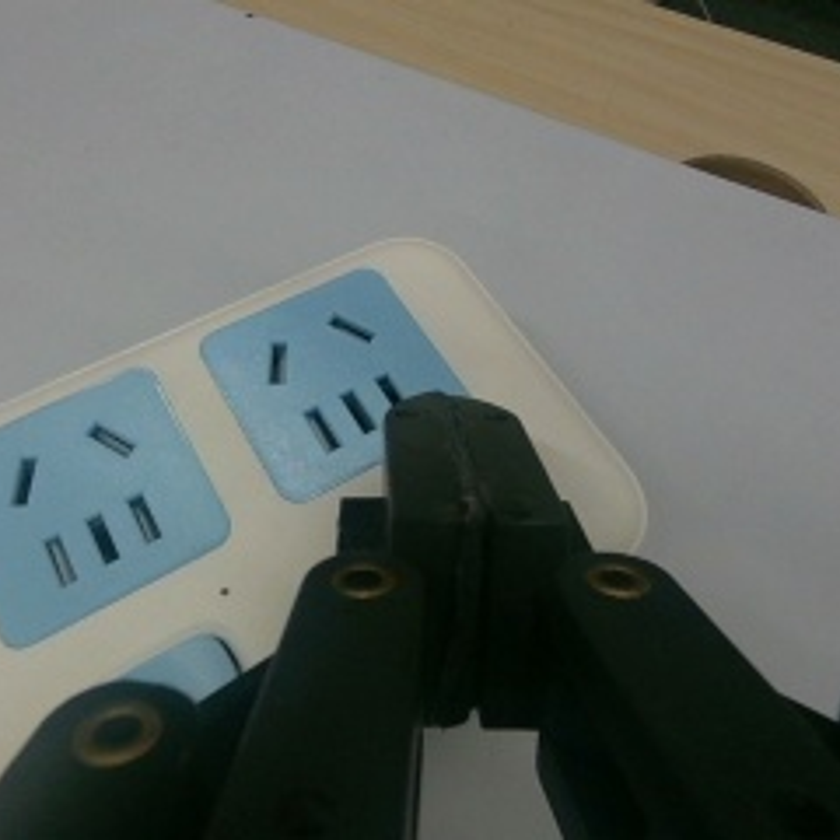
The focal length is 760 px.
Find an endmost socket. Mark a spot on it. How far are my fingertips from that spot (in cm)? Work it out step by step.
Where the fingertips would meet: at (436, 463), depth ≈ 11.2 cm
Endmost socket: at (337, 379), depth ≈ 12.1 cm
Forward = object depth − fingertip depth = 12.1 − 11.2 = 0.9 cm
Right of the fingertips ≈ -1.5 cm
Down from the fingertips ≈ -1.3 cm
Total distance = √(forward² + right² + down²) = √(0.9² + (-1.5)² + (-1.3)²) = 2.2 cm
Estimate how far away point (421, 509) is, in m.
0.08
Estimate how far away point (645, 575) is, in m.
0.07
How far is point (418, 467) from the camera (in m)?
0.08
